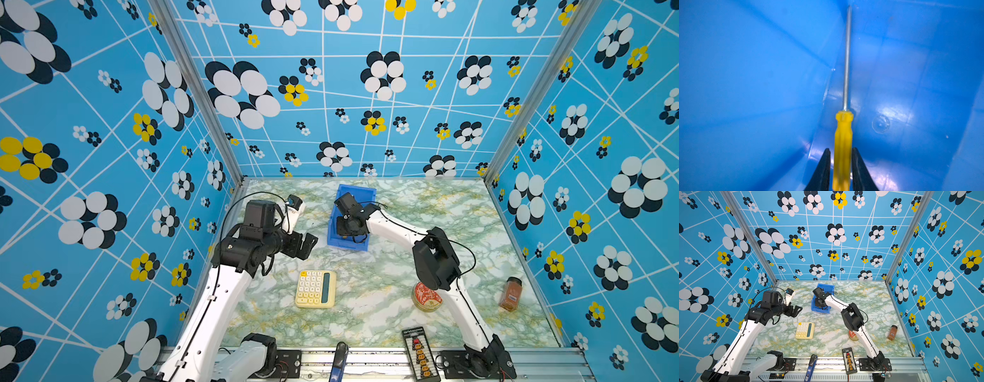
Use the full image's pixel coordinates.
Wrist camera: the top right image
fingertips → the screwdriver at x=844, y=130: 26 millimetres.
